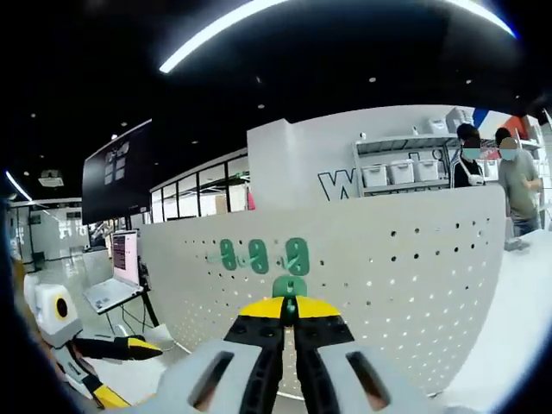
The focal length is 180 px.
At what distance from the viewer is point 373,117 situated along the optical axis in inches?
88.09

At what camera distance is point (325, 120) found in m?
2.572

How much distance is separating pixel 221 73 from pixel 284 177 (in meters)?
1.772

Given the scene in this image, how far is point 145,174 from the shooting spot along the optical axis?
1.596 feet

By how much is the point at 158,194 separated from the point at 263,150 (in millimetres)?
4637

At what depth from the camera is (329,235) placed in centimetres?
18.4

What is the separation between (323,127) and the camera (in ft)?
8.518

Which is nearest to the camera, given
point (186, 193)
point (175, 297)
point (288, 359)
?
point (288, 359)

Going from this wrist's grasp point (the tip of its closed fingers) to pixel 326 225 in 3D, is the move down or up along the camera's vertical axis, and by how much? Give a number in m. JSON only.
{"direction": "up", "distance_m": 0.041}

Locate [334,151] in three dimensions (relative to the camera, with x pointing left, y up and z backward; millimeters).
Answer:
(-718, 900, -2547)

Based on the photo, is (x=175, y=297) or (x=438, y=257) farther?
(x=175, y=297)

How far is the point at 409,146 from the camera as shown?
1.930 metres

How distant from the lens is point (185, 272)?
292mm

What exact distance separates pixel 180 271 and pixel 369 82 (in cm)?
276.5

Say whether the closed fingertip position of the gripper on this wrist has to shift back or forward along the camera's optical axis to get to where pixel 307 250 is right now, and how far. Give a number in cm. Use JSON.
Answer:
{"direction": "forward", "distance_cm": 6.6}

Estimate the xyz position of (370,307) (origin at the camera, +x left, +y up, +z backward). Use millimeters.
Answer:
(-94, -107, -168)

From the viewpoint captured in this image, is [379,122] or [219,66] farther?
[379,122]

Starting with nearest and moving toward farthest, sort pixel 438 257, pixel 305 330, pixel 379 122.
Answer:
pixel 305 330 → pixel 438 257 → pixel 379 122

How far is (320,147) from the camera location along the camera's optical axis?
2639mm

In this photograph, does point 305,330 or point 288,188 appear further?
point 288,188

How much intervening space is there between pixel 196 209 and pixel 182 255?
4.756 m

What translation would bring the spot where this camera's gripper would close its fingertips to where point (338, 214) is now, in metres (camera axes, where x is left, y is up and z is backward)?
(-0.042, 0.053, -0.051)

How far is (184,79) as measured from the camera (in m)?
1.593

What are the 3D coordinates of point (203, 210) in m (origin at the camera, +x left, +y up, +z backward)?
(2.096, 0.025, -4.342)

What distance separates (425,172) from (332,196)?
1.376 metres

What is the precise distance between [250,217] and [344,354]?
189mm

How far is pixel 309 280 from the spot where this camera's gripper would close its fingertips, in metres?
0.073
